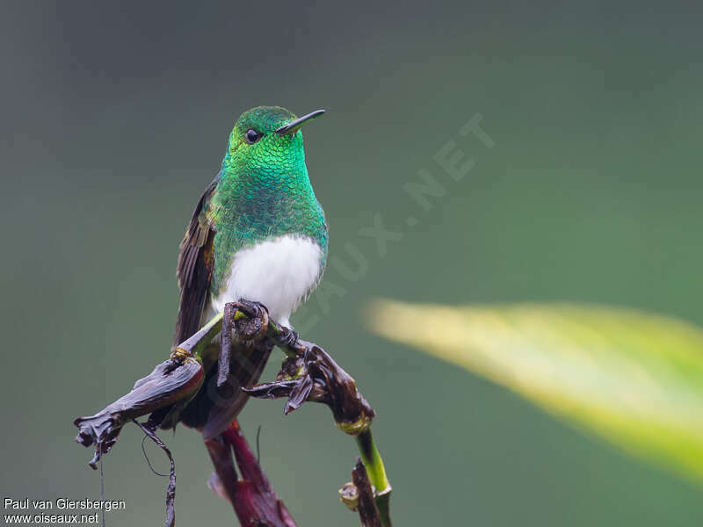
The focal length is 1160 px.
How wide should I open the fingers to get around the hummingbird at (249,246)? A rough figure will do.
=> 35 mm
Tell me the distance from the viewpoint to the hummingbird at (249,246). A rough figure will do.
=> 287 mm
